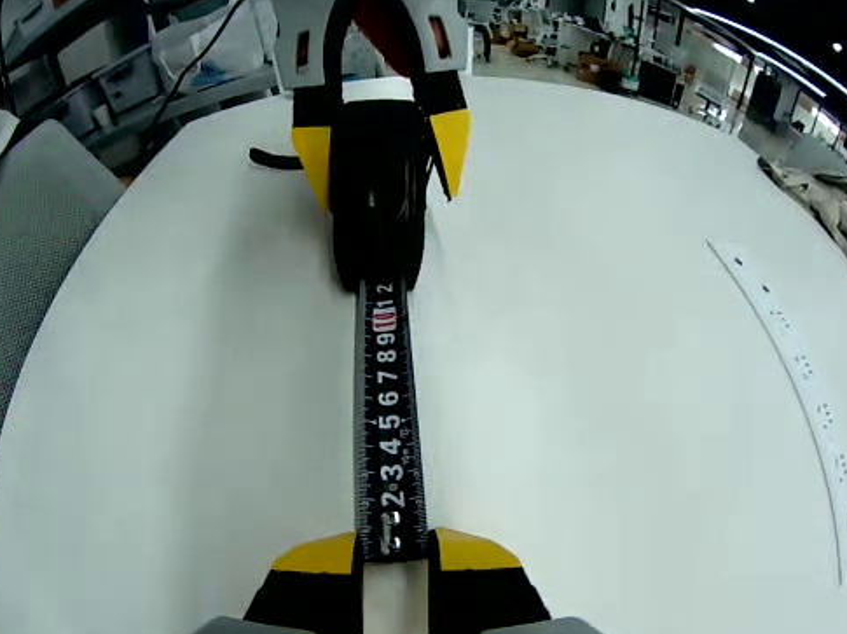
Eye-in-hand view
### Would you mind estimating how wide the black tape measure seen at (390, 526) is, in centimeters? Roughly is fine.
To grasp the black tape measure seen at (390, 526), the gripper must open about 2 centimeters.

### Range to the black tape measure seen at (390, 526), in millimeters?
Relative to the camera, the black tape measure seen at (390, 526) sits at a depth of 113 millimeters.

